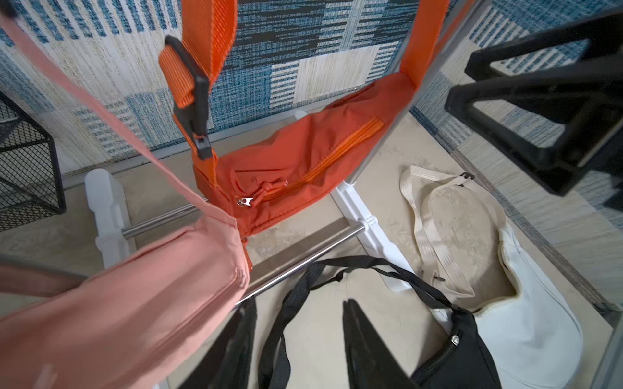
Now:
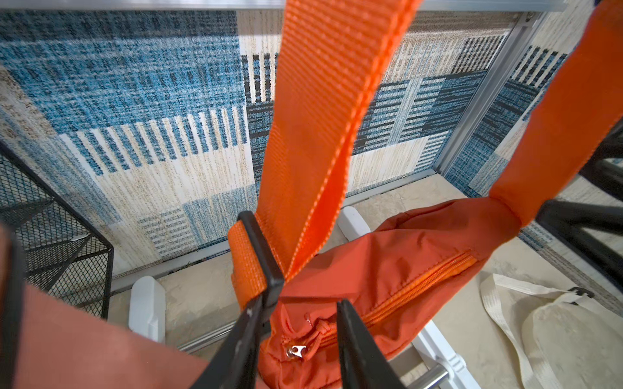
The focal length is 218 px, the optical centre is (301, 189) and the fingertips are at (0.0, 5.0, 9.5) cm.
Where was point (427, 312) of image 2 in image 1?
[345, 167]
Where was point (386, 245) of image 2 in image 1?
[320, 121]
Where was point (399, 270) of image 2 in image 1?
[328, 139]
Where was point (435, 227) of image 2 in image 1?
[358, 101]
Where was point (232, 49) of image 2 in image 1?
out of view
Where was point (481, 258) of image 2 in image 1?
[387, 121]
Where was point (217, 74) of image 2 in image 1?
out of view
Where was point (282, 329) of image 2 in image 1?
[233, 187]
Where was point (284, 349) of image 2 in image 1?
[235, 200]
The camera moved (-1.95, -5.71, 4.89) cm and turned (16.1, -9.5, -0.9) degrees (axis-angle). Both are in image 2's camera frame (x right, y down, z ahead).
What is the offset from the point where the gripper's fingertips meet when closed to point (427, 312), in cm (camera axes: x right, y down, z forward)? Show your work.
Same point in image 1: (345, 167)
Lens distortion: small, but non-square pixels can throw off triangulation
Estimated depth: about 20.3 cm
Right of the camera: about 11.8 cm
Down from the camera: about 10.8 cm
From the fingertips = (right, down, depth) - fingertips = (11.8, 10.8, 20.3) - (0.0, 5.0, 9.5) = (11.8, 5.8, 10.8) cm
Between the fingers? no
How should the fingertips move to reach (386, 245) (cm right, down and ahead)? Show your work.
Same point in image 1: (320, 121)
Lens distortion: small, but non-square pixels can throw off triangulation
Estimated depth: about 23.6 cm
Right of the camera: about 9.2 cm
Down from the camera: about 5.7 cm
From the fingertips = (right, down, depth) - fingertips = (9.2, 5.7, 23.6) - (0.0, 5.0, 9.5) = (9.2, 0.7, 14.1) cm
Between the fingers? no
